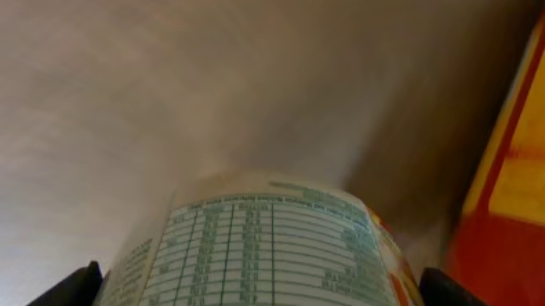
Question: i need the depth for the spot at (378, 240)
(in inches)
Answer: 3.4 in.

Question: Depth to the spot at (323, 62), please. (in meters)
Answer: 0.167 m.

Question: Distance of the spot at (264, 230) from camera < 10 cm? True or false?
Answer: True.

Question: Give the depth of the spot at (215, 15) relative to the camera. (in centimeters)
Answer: 15.8 cm.

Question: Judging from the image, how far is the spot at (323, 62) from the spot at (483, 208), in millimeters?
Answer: 75 mm.

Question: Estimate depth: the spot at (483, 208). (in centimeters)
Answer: 15.2 cm.

